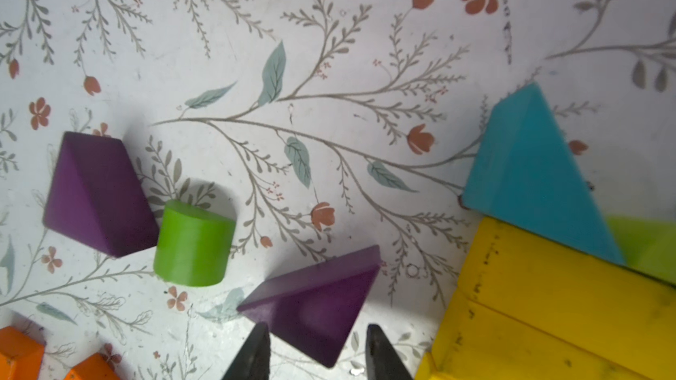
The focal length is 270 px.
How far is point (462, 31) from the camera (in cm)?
11.4
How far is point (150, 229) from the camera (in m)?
0.138
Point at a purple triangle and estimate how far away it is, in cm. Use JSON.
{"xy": [98, 210], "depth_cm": 11.7}
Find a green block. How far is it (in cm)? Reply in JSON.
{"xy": [195, 236], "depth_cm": 12.2}
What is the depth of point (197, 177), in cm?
13.9
